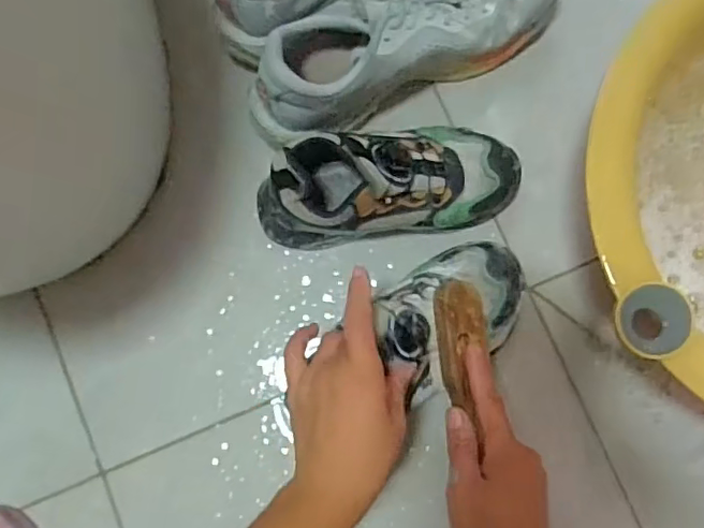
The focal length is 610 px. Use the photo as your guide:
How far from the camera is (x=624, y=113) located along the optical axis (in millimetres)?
406

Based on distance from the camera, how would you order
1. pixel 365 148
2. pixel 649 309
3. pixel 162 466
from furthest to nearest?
pixel 162 466, pixel 365 148, pixel 649 309

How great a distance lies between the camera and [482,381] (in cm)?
41.4

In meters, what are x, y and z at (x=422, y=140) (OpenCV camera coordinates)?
(0.058, -0.101, 0.497)

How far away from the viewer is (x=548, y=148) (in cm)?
54.0

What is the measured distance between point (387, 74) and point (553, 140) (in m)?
0.169

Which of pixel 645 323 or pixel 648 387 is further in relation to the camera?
pixel 648 387

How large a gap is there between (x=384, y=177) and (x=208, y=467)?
283 mm

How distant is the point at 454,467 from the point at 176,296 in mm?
289

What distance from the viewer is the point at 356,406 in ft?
1.191

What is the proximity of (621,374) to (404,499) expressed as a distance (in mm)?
212

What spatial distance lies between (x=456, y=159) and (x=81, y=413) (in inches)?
15.07

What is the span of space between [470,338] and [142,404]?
0.947 ft

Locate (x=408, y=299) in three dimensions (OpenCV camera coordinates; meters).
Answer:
(0.044, 0.028, 0.464)

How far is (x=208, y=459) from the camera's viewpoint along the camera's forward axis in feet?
1.677

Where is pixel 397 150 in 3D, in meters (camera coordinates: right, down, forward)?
(0.035, -0.085, 0.461)

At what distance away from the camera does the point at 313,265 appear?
54.8 centimetres

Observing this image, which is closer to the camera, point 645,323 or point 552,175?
point 645,323

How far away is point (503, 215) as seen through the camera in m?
0.537

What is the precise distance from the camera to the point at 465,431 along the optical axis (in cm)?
40.4

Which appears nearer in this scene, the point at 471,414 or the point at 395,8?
the point at 471,414

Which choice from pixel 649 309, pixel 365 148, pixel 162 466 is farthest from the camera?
pixel 162 466

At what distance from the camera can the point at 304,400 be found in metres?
0.382
